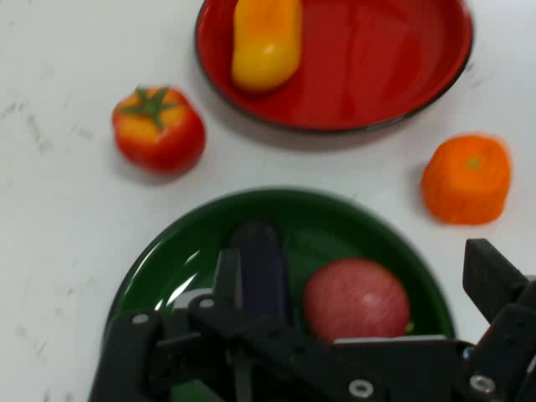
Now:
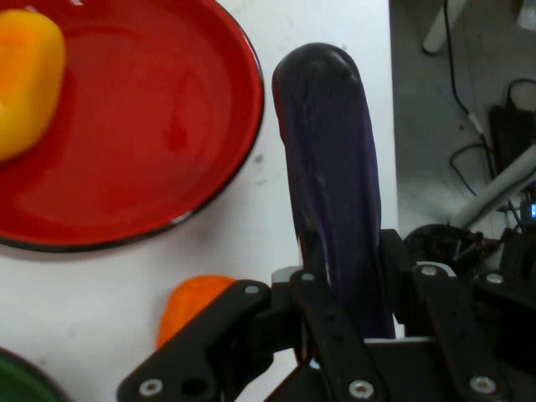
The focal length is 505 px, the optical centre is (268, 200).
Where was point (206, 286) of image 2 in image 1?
[465, 139]
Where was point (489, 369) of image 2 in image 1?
on the gripper
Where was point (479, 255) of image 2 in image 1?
out of view
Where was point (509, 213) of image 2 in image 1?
out of view
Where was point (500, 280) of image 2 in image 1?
out of view
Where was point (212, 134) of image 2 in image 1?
[426, 51]
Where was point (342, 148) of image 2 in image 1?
out of view
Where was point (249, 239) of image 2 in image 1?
[475, 124]
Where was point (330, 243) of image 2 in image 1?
out of view
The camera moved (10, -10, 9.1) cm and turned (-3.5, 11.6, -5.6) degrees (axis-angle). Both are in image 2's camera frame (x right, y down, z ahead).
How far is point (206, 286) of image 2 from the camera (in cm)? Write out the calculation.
Match in image 1: (465, 139)
Lens distortion: small
Without the rotation = (465, 139) rotated by (3.5, -11.6, 5.6) degrees = (362, 126)
Parallax in y = 126 - 286 = -160 px
Pixels from centre = 126 - 200 = -74 px
Depth = (focal length * move down - pixels from centre * move ahead) / parallax = (505 * (-10) - (-74) * 9.1) / (-160) = (-5050 - (-673.4)) / (-160) = -4376.6 / (-160) = 27.4 cm
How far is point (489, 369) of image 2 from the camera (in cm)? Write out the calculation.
Match in image 1: it moves with the camera, so can't triangulate
Estimated depth ~ 9.8 cm
